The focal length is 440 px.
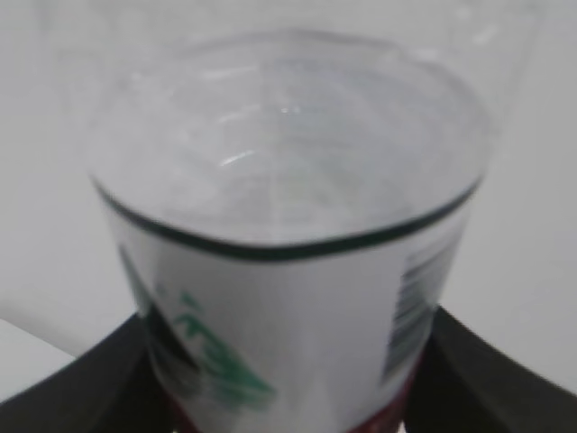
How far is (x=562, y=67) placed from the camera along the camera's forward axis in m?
0.330

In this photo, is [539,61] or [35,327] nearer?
[539,61]

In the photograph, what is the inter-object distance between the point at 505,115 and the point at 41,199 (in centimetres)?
43.2

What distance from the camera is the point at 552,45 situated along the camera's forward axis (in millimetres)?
329

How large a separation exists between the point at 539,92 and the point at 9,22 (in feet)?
1.531

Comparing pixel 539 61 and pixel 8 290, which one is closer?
pixel 539 61

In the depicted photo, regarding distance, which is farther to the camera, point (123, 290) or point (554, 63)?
point (123, 290)

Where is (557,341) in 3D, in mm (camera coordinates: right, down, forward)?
(217, 115, 362)

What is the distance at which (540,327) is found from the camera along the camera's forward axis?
1.191 ft

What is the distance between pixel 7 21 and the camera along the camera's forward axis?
418 millimetres

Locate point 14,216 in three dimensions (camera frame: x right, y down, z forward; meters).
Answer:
(-0.280, 0.017, 0.454)

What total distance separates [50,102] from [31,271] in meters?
0.177

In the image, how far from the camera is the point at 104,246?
438mm

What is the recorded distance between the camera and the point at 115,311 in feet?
1.475

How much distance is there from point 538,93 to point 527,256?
12.7 cm

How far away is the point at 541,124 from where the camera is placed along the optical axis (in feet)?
1.110

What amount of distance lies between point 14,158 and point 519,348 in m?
0.496

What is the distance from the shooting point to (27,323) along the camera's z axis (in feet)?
1.565

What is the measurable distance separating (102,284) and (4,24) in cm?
26.4

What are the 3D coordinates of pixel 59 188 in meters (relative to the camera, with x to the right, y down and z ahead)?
(-0.226, -0.011, 0.436)

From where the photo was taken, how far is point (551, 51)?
1.082ft
